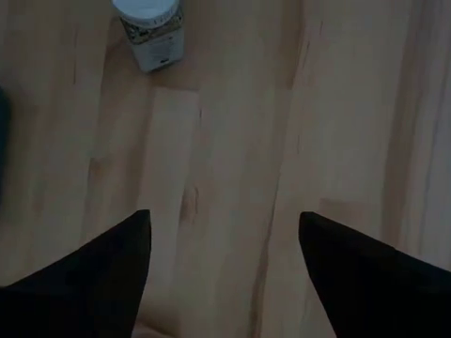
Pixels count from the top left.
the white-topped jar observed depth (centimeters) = 19
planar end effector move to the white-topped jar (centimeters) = left: 4, up: 8
